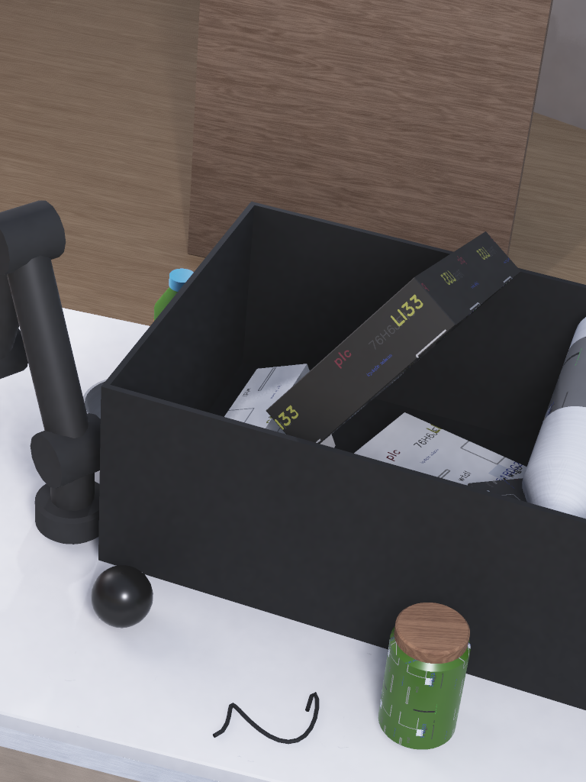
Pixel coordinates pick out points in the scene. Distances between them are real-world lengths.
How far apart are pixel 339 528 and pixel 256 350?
46.7cm

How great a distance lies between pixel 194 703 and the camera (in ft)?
5.30

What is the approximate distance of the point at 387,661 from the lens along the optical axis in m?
1.56

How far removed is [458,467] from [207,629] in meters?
0.33

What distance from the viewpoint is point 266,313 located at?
2022 mm

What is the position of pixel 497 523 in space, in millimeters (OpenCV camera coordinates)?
(186, 120, 1565)

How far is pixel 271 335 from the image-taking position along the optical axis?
80.18 inches

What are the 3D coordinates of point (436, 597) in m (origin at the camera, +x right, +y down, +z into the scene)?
(0.136, 0.197, 1.638)

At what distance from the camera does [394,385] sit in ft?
6.61

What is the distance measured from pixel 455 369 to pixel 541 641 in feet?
1.44

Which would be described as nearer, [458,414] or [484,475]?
[484,475]

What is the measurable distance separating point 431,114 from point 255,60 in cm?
39.2

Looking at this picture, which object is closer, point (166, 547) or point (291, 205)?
point (166, 547)

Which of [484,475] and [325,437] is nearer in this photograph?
[325,437]

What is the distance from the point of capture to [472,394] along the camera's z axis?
78.04 inches

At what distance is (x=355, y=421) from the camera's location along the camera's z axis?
6.542ft

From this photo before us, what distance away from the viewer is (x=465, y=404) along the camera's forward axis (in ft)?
6.54
